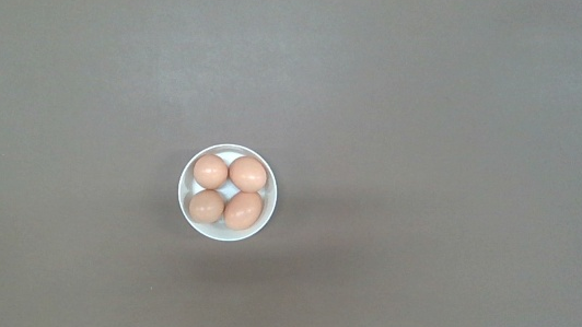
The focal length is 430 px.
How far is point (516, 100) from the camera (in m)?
0.540
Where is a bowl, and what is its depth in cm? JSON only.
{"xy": [228, 151], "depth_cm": 54.0}
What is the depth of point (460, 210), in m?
0.567
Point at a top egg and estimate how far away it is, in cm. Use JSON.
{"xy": [211, 167], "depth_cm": 50.4}
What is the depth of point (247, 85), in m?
0.534
